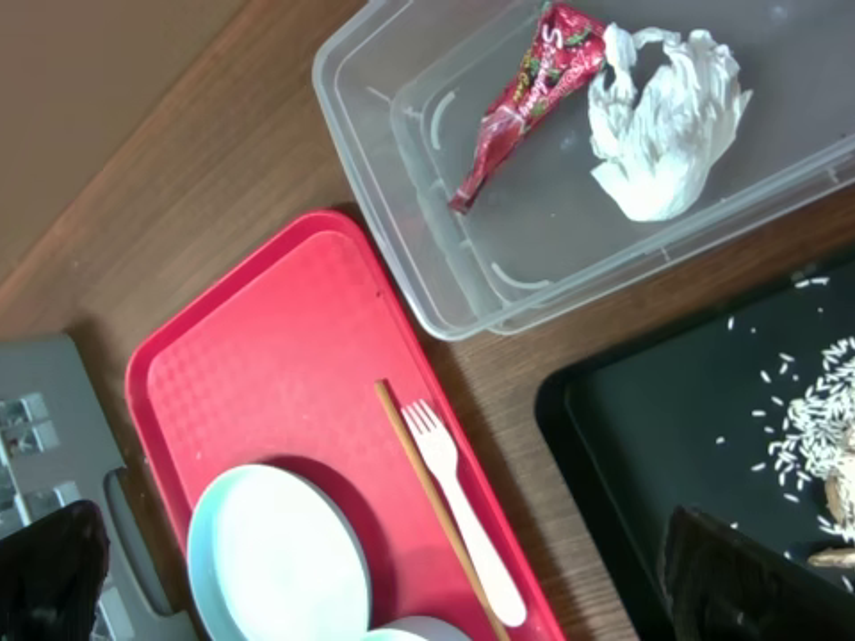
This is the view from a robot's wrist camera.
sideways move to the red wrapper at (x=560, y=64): Right: 10.4 centimeters.
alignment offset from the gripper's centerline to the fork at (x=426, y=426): Right: 2.9 centimeters, then down: 16.6 centimeters.
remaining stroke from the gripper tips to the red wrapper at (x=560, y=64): 30.5 centimeters.
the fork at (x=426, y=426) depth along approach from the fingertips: 26.7 centimeters.
